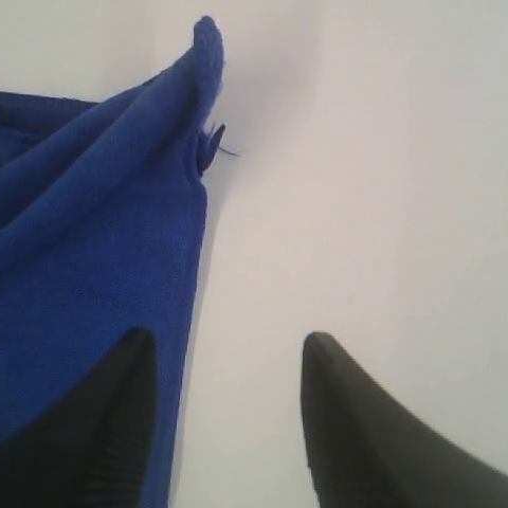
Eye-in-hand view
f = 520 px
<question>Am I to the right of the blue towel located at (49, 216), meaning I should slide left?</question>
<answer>yes</answer>
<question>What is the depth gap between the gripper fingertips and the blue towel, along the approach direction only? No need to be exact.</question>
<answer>12 cm</answer>
